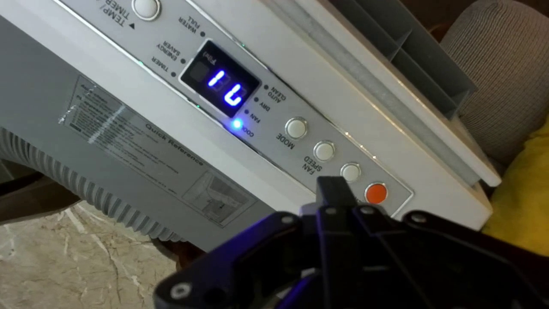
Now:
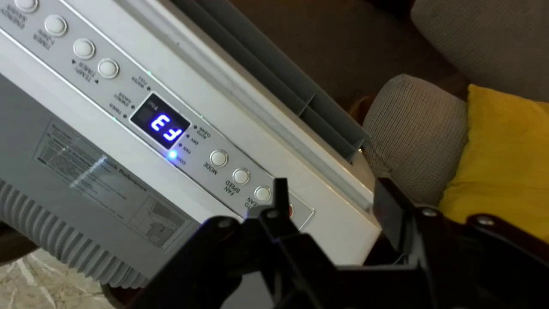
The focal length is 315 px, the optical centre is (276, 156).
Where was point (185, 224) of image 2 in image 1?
[249, 203]
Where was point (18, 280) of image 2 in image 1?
[69, 227]
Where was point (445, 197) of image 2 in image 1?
[527, 150]
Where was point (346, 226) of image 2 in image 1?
[450, 209]
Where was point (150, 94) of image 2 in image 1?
[205, 42]
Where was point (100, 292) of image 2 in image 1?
[149, 241]
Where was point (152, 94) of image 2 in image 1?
[208, 42]
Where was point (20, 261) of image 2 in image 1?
[68, 210]
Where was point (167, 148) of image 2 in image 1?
[230, 116]
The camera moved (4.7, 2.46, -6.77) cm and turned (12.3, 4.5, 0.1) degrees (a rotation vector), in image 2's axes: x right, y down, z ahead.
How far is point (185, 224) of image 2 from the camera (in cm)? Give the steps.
In image 1: (249, 203)
Lens distortion: small
Without the rotation = (249, 203) rotated by (-12.3, -4.5, -0.1) degrees = (222, 277)
Parallax in y = 277 - 224 = 53 px
Pixels from centre = 277 - 156 = 121 px
Depth = (focal length × move down - pixels from centre × move ahead) / parallax = (315 × 2.46 - 121 × (-6.77)) / 53 = (774.9 - (-819.17)) / 53 = 1594.07 / 53 = 30.1 cm
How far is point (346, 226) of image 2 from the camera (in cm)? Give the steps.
In image 1: (450, 209)
Lens distortion: small
Without the rotation = (450, 209) rotated by (-12.3, -4.5, -0.1) degrees = (428, 278)
Parallax in x = 428 - 346 = 82 px
Pixels from centre = 428 - 276 = 152 px
Depth = (focal length × move right - pixels from centre × move ahead) / parallax = (315 × 4.7 - 152 × (-6.77)) / 82 = (1480.5 - (-1029.04)) / 82 = 2509.54 / 82 = 30.6 cm
